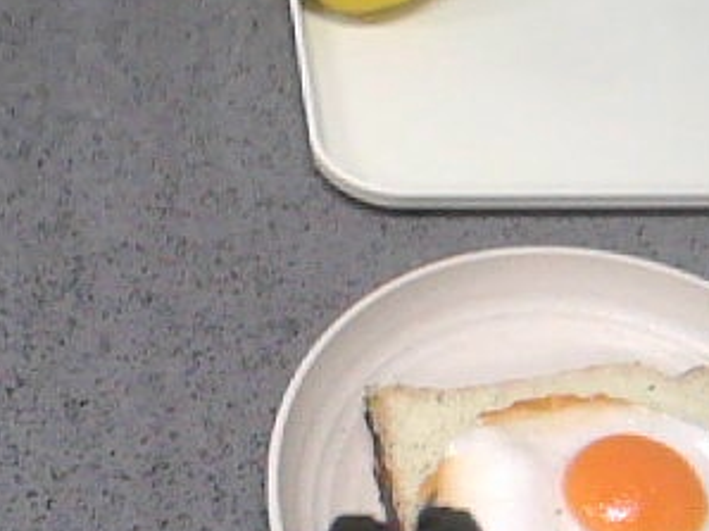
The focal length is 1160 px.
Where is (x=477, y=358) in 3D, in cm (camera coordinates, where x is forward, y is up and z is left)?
(38.7, -3.1, -4.1)

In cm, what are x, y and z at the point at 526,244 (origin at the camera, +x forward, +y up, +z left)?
(43.8, 0.8, -6.5)

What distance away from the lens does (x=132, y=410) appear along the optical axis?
0.367m

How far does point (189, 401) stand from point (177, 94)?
0.513 feet

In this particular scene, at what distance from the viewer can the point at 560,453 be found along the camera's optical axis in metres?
0.338

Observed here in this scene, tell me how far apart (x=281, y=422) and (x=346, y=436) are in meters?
0.031

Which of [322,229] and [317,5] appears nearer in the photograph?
[322,229]

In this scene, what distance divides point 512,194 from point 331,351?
0.117m

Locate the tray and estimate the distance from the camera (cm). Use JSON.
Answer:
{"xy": [686, 34], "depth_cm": 54.6}

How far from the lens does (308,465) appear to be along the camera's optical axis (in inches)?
13.50

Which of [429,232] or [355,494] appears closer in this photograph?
[355,494]

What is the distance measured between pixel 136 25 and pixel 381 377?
0.218 metres

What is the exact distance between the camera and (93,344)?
0.383 meters

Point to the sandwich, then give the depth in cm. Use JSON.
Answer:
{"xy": [629, 510], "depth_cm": 32.5}

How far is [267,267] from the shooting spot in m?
0.415

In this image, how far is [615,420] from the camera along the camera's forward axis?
349 mm

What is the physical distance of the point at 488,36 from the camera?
0.527 metres

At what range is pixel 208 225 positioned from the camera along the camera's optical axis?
42.7cm

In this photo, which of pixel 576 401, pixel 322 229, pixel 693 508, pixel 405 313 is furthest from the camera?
pixel 322 229
